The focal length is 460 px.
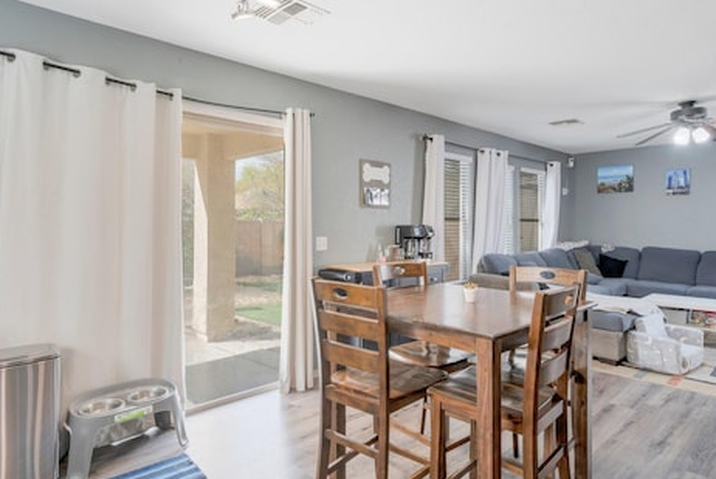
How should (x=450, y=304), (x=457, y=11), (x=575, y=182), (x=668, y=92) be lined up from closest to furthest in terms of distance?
(x=450, y=304)
(x=457, y=11)
(x=668, y=92)
(x=575, y=182)

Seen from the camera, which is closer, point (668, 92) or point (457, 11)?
point (457, 11)

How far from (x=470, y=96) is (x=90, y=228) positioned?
3.28 metres

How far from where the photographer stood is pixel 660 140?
6211 mm

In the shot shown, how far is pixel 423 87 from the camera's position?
13.1ft

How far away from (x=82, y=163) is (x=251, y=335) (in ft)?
5.87

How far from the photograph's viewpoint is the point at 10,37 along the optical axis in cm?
252

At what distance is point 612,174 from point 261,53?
244 inches

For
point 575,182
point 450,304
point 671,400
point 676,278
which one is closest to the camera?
point 450,304

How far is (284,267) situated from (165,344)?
3.41ft

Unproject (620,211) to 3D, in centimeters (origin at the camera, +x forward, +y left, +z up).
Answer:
(719, -417, 44)

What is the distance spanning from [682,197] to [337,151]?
5.49 m

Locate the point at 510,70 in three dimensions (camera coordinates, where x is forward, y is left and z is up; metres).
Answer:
(3.53, -1.18, 1.30)

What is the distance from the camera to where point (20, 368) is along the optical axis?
225 cm

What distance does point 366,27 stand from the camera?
280cm

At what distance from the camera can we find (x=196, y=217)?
3.37m

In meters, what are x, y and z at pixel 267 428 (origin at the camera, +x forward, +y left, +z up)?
(3.02, 0.58, -1.23)

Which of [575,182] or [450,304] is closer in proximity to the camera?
[450,304]

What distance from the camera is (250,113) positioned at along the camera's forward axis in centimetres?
354

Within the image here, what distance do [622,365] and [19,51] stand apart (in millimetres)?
4960

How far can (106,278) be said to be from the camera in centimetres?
277

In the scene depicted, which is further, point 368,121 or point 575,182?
point 575,182

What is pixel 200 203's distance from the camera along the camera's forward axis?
3.40 m
